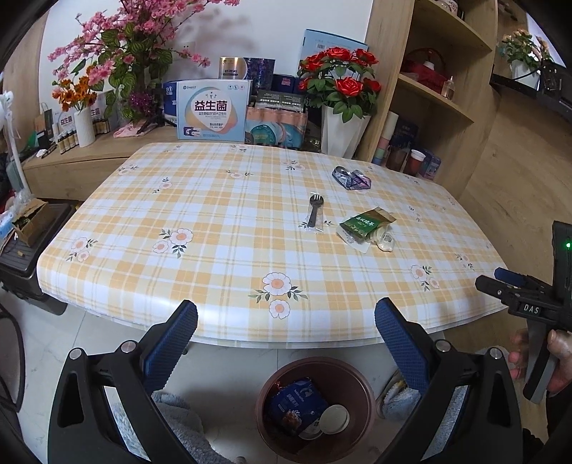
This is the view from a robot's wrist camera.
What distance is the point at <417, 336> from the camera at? The z-distance from the camera to the point at <417, 336> is 2.7 in.
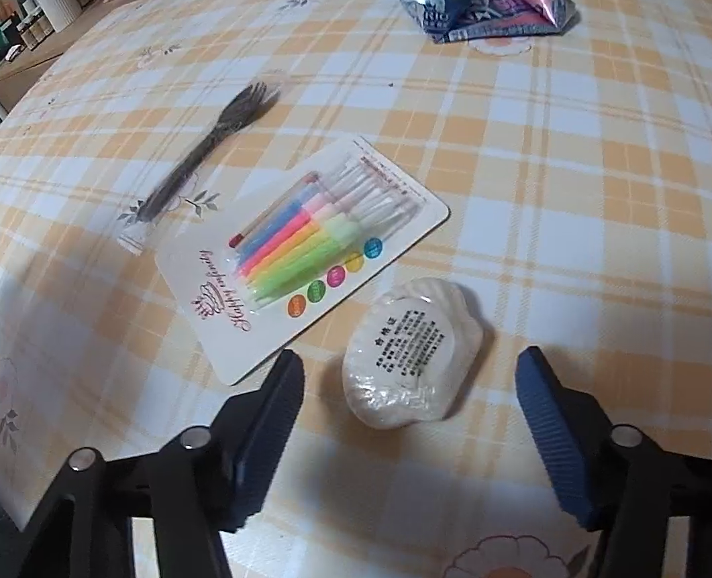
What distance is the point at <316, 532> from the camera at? The z-distance from the camera to the point at <316, 532> is 4.6 in.
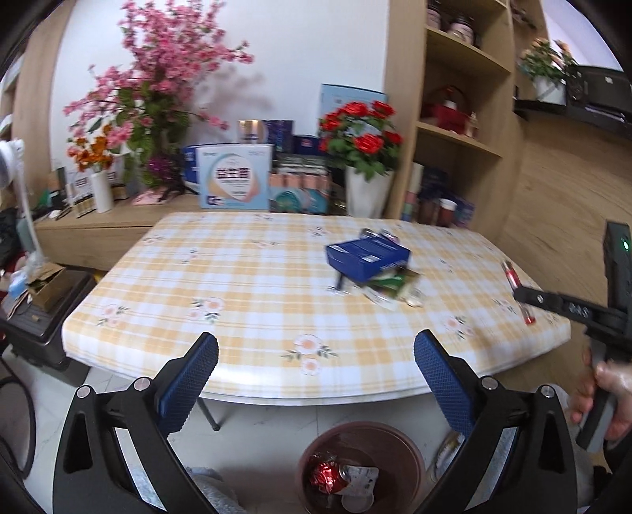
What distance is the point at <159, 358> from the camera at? The z-distance from the camera to the point at <159, 358> is 10.9 in.
